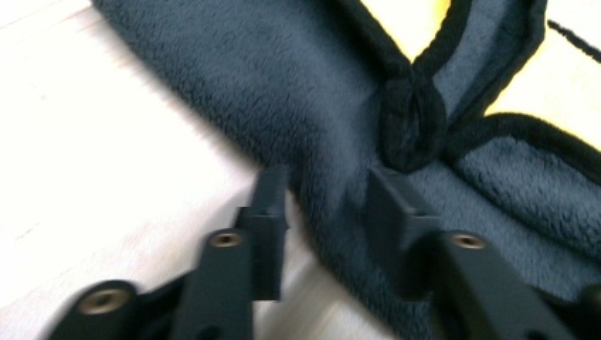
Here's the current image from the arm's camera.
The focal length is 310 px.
the spot at x=109, y=132 distance to camera	12 cm.
estimated depth of the spot at x=435, y=274	7 cm.
depth of the spot at x=94, y=17	14 cm.
the spot at x=564, y=207 depth from viewpoint	10 cm.
